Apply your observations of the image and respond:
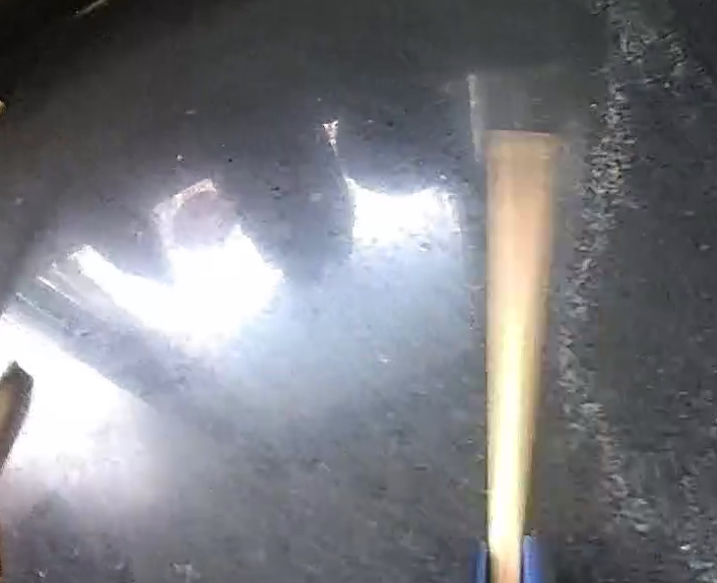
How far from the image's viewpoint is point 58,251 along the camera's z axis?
0.192 meters

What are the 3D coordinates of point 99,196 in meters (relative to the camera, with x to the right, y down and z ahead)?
(-0.089, -0.035, 0.198)

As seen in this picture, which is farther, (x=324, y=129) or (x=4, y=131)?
(x=4, y=131)

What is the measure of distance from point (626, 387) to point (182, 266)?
0.400 feet

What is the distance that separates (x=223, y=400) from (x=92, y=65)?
0.573 feet

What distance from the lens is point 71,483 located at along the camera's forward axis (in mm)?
152

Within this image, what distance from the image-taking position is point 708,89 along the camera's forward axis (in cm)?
16.3

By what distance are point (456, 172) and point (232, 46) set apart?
0.109 meters

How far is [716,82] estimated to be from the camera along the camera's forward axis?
16.4 cm

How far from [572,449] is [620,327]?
0.032 meters

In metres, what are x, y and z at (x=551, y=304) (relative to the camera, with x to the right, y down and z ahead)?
(0.045, 0.002, 0.142)

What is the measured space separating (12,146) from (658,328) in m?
0.249

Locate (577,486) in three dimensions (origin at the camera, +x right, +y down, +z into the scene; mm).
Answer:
(46, 41, 121)

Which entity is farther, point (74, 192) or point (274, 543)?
point (74, 192)

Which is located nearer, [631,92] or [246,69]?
[631,92]

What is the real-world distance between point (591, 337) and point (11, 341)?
0.569ft

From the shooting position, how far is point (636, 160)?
0.511 feet

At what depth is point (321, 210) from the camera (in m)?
0.170

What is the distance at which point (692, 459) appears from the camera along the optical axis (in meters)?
0.117

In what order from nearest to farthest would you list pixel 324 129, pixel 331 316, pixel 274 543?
pixel 274 543 < pixel 331 316 < pixel 324 129

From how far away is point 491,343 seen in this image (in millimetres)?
141

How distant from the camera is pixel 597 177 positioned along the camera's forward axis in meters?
0.156

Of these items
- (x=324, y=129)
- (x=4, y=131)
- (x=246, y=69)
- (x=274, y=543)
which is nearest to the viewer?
(x=274, y=543)
